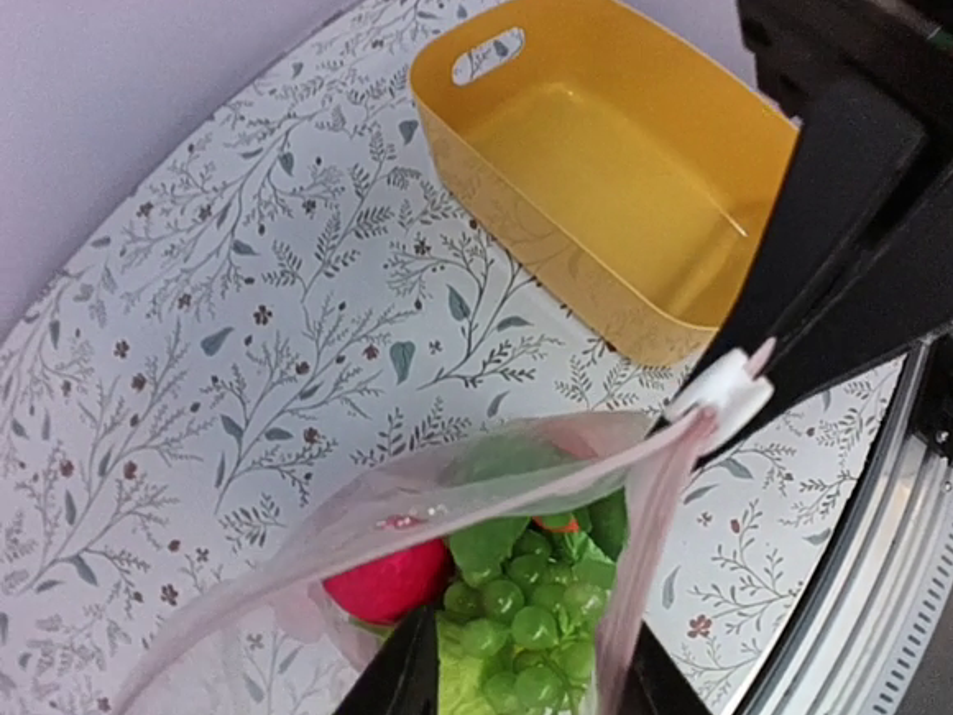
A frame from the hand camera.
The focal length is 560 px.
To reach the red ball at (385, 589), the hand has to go left.
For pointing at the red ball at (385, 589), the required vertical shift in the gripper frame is down.
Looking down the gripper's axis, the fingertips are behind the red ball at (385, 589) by 11 centimetres.
